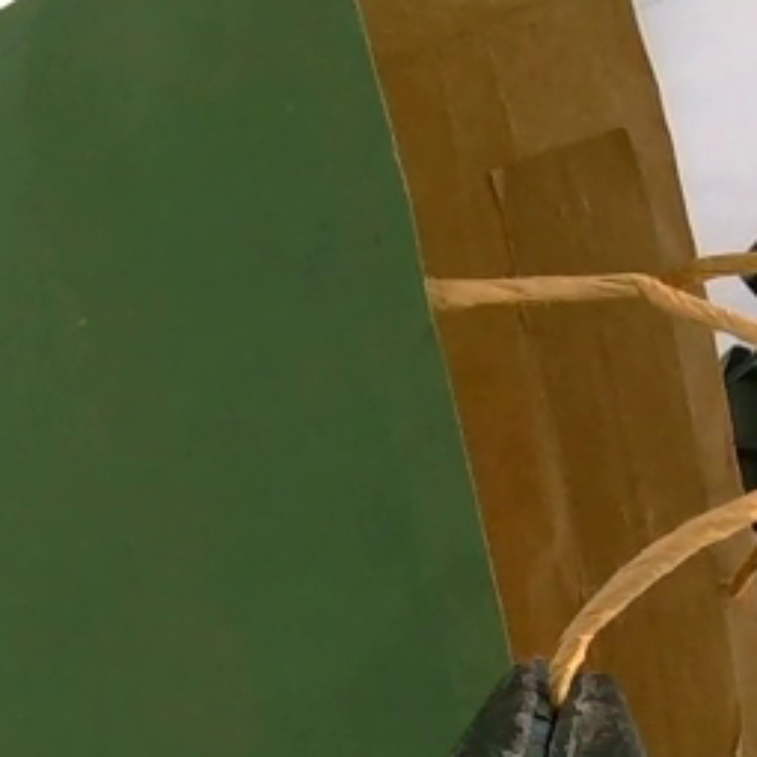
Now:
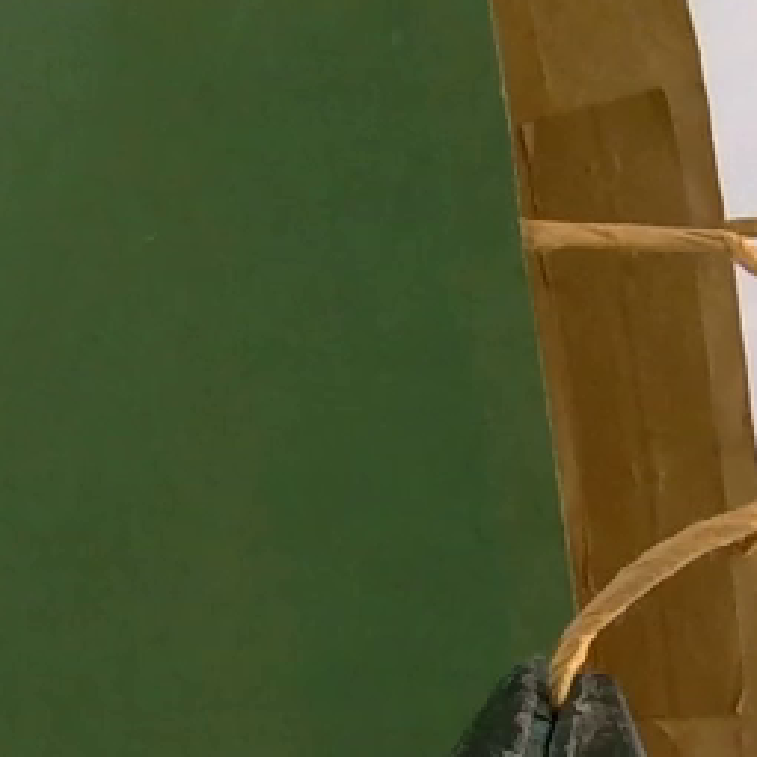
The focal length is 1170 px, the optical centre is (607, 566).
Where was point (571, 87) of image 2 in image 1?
[535, 130]
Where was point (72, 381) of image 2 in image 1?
[27, 469]
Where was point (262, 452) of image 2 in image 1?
[203, 538]
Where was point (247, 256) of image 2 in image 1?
[175, 345]
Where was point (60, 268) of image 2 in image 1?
[9, 359]
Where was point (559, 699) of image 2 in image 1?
on the gripper
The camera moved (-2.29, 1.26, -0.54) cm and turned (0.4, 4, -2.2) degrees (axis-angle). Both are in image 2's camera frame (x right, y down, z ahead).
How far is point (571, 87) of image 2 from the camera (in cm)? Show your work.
In image 1: (535, 130)
Lens distortion: small
Corrected for the turn = (535, 130) rotated by (-0.4, -4, 2.2) degrees = (470, 133)
Parallax in x = 470 - 571 = -101 px
Pixels from centre = 470 - 607 = -137 px
Depth = (focal length · move right - pixels from centre · move ahead) / parallax = (1170 · (-2.29) - (-137) · (-0.54)) / (-101) = (-2679.3 - 73.98) / (-101) = -2753.28 / (-101) = 27.3 cm
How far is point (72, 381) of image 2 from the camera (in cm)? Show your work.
In image 1: (27, 469)
Lens distortion: small
Corrected for the turn = (27, 469) rotated by (-0.4, -4, 2.2) degrees = (-74, 449)
Parallax in x = -74 - 72 = -146 px
Pixels from centre = -74 - 607 = -681 px
Depth = (focal length · move right - pixels from centre · move ahead) / parallax = (1170 · (-2.29) - (-681) · (-0.54)) / (-146) = (-2679.3 - 367.74) / (-146) = -3047.04 / (-146) = 20.9 cm
